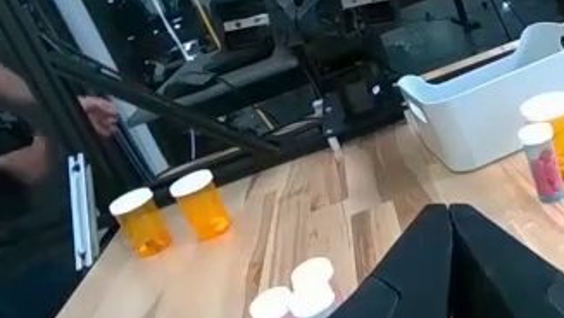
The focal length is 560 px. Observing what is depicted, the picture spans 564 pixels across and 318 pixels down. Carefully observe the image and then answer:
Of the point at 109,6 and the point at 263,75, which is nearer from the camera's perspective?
the point at 263,75

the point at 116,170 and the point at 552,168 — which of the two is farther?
the point at 116,170

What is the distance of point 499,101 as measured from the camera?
19.36 inches

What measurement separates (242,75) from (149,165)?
1.105ft

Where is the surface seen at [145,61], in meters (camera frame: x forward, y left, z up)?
(3.727, 0.829, 0.617)

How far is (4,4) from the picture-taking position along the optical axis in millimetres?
720

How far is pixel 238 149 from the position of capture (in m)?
0.820

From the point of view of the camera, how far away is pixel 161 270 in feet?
2.022

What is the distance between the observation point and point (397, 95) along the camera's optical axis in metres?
0.735

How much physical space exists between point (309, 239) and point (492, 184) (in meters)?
0.179

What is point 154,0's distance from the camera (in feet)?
11.649

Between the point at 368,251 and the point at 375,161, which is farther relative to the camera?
the point at 375,161

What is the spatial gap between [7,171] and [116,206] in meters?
0.299

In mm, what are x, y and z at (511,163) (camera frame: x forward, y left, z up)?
(501, -216, -5)

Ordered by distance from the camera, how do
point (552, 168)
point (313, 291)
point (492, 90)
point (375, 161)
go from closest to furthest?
1. point (313, 291)
2. point (552, 168)
3. point (492, 90)
4. point (375, 161)

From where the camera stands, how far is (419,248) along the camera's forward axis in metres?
0.082

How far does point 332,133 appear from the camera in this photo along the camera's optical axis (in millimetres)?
732

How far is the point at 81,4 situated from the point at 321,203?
3.189 metres

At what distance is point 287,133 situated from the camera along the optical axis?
807mm

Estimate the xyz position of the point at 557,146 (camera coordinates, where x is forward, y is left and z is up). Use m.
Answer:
(0.427, -0.226, 0.010)

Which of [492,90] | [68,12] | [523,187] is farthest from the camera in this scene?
[68,12]

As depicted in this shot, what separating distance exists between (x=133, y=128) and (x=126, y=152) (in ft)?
0.324

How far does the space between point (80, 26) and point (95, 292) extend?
9.987 ft
